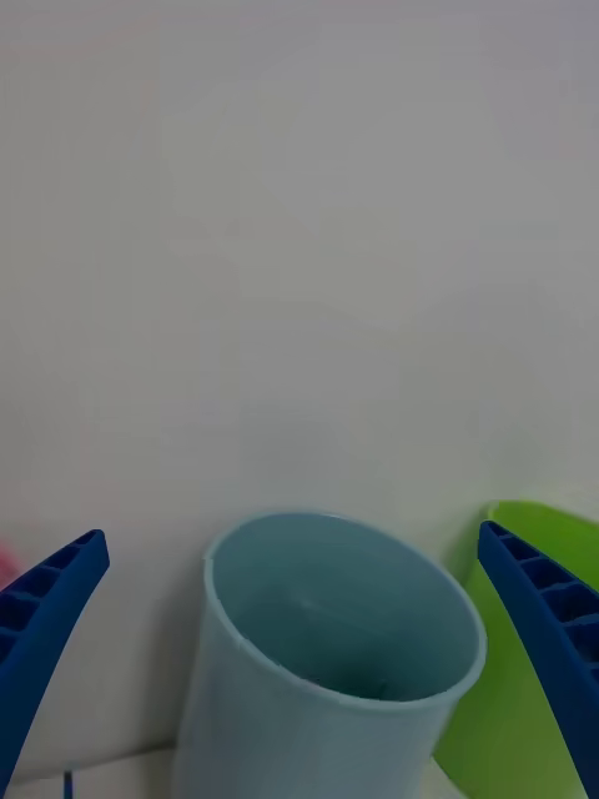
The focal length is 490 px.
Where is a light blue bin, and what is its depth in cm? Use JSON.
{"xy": [306, 656], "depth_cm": 38.4}
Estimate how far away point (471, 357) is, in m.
0.391
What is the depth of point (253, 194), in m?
0.283
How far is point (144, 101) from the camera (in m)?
0.248
